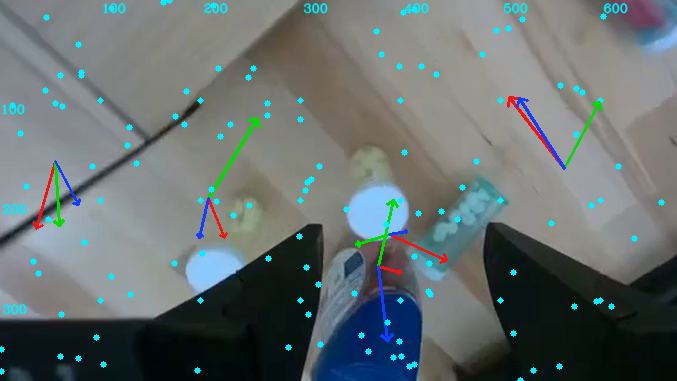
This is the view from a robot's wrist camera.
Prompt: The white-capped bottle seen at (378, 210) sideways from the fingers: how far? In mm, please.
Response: left: 7

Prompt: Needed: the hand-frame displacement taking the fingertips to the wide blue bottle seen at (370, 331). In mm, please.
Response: left: 10, down: 69 and forward: 41

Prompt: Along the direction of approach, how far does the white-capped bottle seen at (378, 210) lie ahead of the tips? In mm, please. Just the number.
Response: 58

